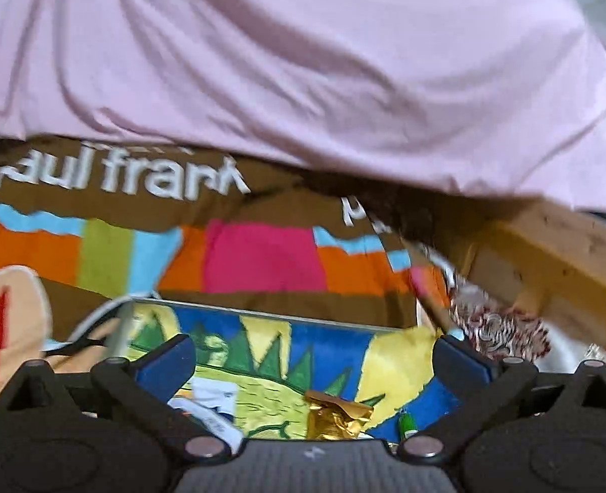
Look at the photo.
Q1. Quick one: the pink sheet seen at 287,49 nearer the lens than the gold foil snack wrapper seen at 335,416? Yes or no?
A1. No

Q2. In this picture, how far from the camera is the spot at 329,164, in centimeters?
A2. About 54.8 centimeters

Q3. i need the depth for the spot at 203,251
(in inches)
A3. About 16.2 inches

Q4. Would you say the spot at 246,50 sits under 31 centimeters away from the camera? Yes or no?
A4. No

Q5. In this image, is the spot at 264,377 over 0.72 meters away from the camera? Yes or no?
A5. No

